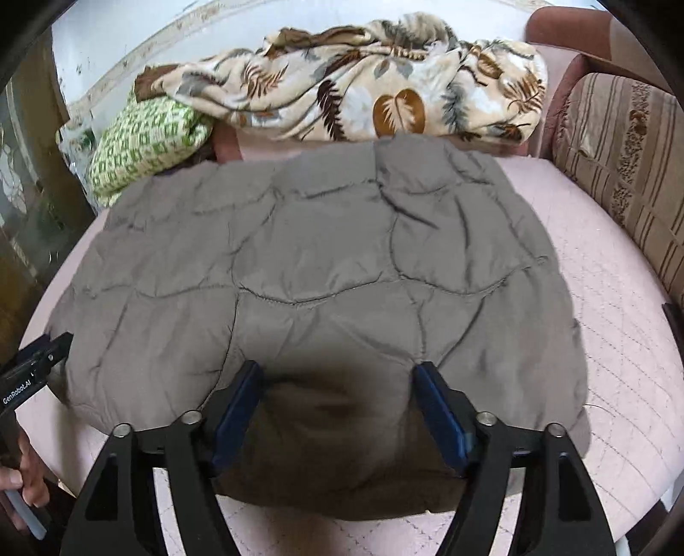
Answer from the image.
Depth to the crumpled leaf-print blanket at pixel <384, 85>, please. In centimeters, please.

approx. 40.7 centimeters

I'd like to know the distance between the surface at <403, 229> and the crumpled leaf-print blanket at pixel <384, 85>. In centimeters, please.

approx. 47.3 centimeters

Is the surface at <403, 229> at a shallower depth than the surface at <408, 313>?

no

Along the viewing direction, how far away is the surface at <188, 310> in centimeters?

approx. 13.2 centimeters

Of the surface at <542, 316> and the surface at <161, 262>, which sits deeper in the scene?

the surface at <161, 262>

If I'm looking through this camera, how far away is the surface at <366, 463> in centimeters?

approx. 9.1 centimeters

